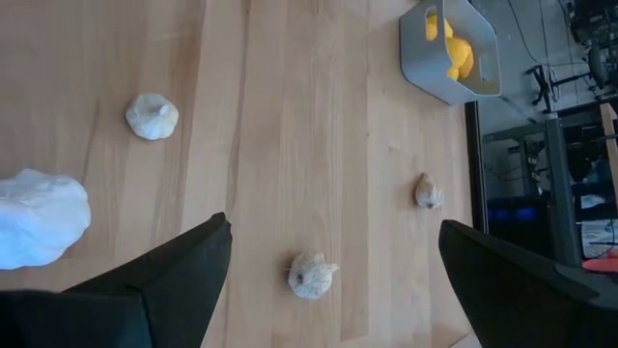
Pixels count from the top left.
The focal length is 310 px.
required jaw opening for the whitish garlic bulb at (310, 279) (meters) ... 0.041
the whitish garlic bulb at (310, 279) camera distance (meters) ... 0.293
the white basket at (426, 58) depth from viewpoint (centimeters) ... 47.0
